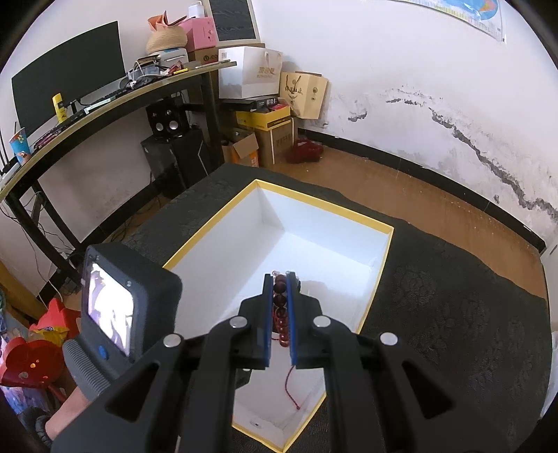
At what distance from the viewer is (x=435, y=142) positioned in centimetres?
106.1

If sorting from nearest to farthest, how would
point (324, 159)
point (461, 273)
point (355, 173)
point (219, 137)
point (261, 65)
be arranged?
1. point (461, 273)
2. point (219, 137)
3. point (261, 65)
4. point (355, 173)
5. point (324, 159)

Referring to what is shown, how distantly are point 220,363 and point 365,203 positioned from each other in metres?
1.209

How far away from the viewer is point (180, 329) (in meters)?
0.286

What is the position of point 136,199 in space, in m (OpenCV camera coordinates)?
(-0.931, -0.185, 1.157)

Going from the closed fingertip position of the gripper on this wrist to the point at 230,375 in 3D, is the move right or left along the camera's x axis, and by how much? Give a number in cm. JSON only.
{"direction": "left", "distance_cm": 1.7}

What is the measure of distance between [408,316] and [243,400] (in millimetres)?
282

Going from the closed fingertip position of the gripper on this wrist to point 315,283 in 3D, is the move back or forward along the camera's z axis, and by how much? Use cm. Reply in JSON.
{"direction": "forward", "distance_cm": 21.0}

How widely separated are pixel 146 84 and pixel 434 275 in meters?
1.010

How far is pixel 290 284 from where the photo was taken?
111 mm

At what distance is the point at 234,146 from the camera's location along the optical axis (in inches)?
42.79

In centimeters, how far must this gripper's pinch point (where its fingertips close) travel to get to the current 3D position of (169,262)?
18.9

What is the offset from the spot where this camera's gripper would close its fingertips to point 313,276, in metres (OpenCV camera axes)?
(0.054, 0.044, 0.219)

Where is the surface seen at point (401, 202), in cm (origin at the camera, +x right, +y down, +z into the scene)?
(73.2, -15.7, 114.0)

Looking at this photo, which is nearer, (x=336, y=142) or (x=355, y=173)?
(x=355, y=173)

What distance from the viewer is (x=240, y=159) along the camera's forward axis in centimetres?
116.8

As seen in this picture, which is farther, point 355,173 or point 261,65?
point 355,173

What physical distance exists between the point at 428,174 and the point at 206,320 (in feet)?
5.176

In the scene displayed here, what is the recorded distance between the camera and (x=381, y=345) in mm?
63

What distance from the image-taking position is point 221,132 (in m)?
1.263

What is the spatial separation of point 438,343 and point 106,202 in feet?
5.026

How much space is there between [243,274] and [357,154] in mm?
1455

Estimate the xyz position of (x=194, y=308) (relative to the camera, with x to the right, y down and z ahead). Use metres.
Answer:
(-0.139, 0.131, 0.311)

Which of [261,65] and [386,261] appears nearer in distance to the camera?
[386,261]

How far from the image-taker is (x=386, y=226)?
276 mm

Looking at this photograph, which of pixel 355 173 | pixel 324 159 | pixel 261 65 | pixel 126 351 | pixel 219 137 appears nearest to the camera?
pixel 126 351

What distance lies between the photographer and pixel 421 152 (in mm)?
1176
